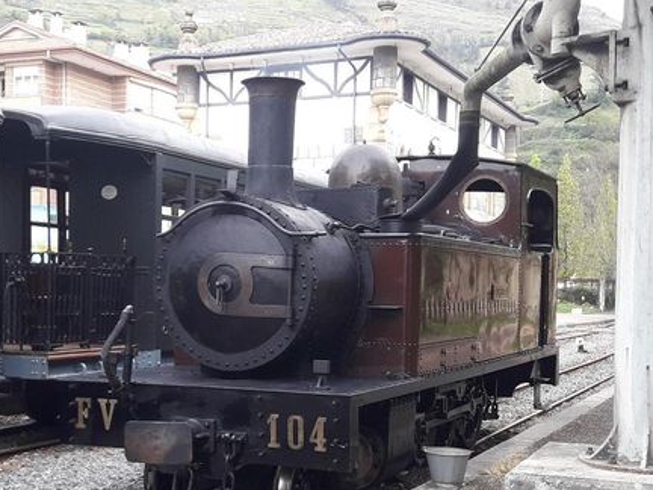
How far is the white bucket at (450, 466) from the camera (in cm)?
771.9
